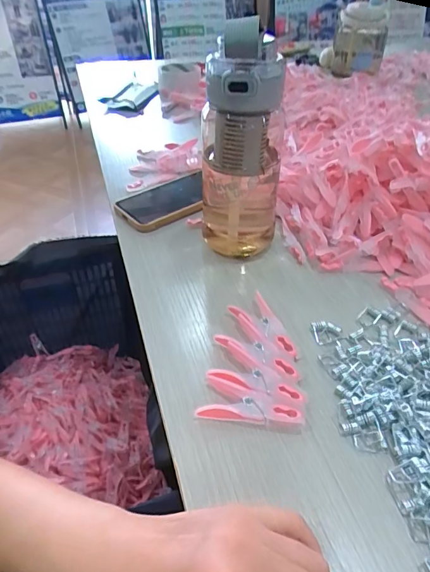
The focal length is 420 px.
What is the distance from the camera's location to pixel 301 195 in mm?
516

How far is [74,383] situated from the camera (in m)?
1.016

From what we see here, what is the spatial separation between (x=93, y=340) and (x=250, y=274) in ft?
2.871

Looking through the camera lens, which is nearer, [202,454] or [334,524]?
[334,524]

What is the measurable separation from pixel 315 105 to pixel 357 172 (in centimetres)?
28.9

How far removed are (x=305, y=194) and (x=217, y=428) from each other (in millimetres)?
314

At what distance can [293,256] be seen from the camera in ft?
1.518

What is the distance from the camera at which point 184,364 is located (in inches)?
14.19

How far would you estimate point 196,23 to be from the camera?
6.373 feet

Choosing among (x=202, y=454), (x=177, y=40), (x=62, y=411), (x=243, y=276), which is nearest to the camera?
(x=202, y=454)

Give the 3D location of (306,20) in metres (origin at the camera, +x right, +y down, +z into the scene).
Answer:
(0.347, -1.011, 1.605)

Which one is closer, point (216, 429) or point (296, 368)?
point (216, 429)

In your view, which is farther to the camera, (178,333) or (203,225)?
(203,225)

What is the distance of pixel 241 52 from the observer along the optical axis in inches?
12.65

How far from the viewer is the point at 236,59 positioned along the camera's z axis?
32.5cm

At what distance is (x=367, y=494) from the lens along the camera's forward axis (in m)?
0.283

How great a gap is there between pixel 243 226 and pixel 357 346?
195 mm

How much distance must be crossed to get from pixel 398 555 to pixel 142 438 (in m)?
0.762

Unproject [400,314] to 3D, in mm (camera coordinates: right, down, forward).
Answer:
(174, 27, 395)

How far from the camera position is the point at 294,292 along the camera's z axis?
0.427 metres

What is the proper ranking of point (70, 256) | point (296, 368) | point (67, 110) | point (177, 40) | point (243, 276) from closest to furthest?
point (296, 368) → point (243, 276) → point (70, 256) → point (177, 40) → point (67, 110)

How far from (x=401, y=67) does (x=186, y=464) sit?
99.4 cm

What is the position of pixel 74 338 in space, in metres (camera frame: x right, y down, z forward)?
(-0.397, 0.149, 1.196)
